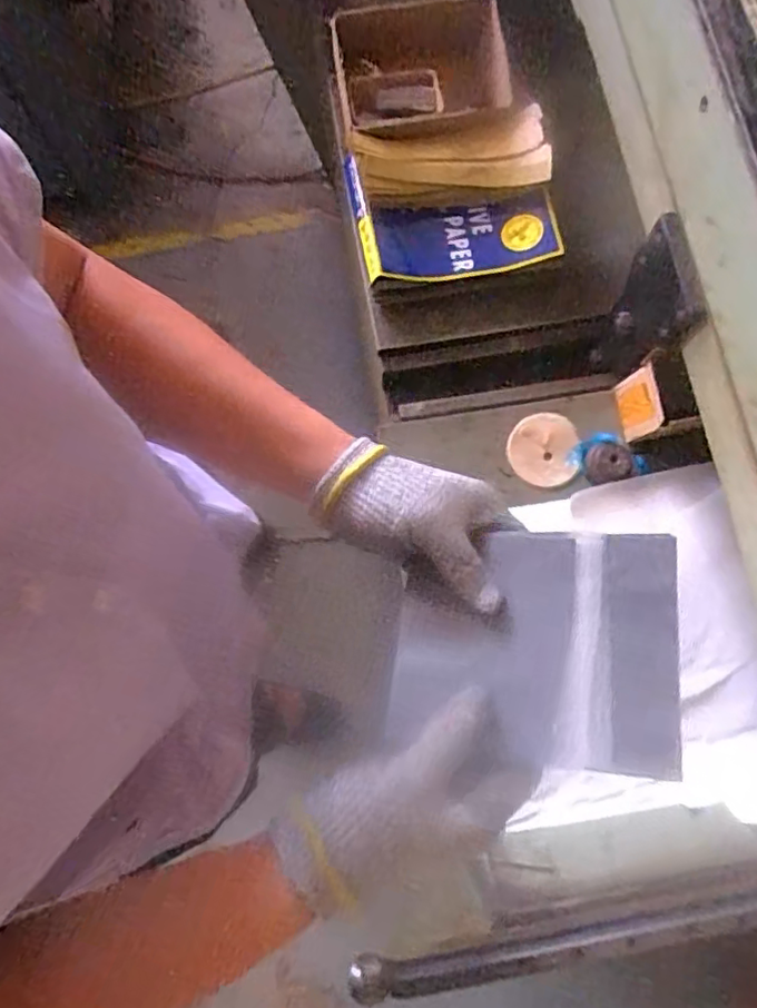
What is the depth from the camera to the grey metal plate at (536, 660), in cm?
36.2
